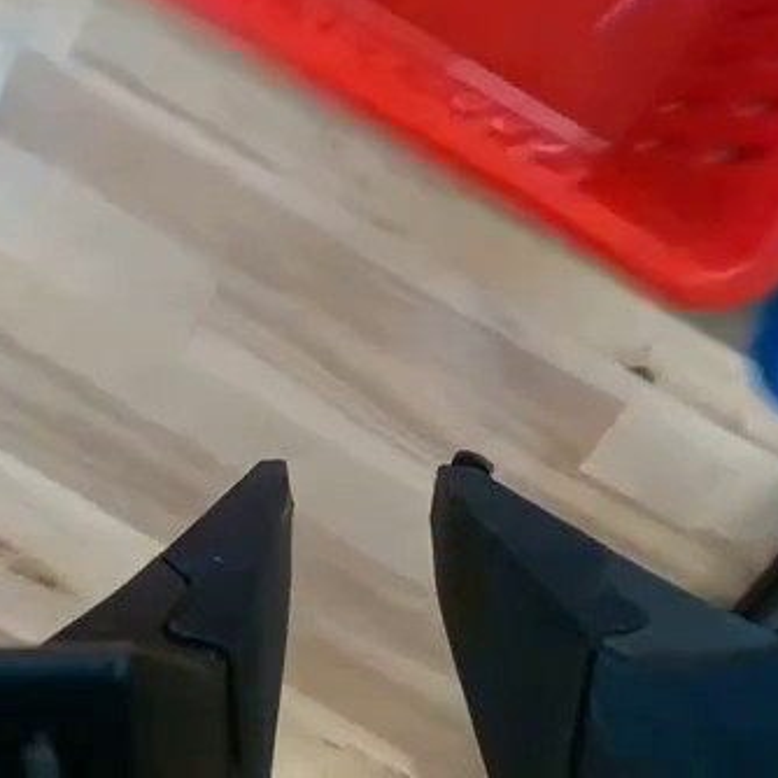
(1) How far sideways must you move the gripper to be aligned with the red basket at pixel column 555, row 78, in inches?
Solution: right: 3.4 in
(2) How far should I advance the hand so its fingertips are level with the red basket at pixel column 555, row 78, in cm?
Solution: approximately 20.6 cm
